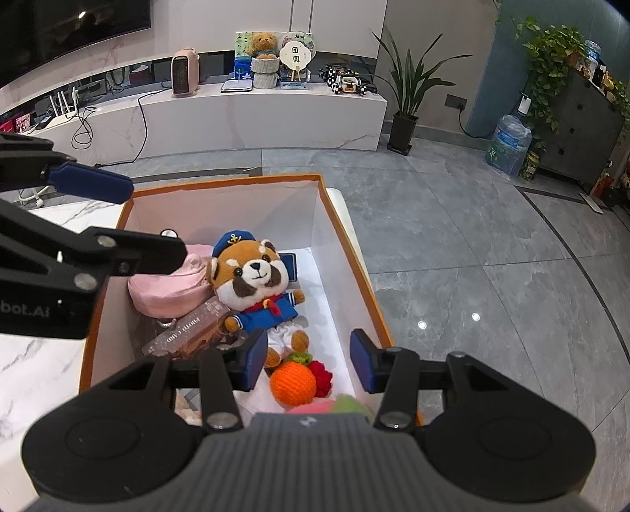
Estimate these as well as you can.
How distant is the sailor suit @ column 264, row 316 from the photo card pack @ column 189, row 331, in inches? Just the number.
2.6
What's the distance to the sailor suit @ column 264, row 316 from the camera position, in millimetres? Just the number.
249
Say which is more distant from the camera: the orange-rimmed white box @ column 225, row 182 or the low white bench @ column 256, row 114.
low white bench
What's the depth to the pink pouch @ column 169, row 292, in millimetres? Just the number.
239
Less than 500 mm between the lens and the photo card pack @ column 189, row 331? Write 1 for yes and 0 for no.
1
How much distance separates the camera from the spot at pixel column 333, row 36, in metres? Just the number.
1.213
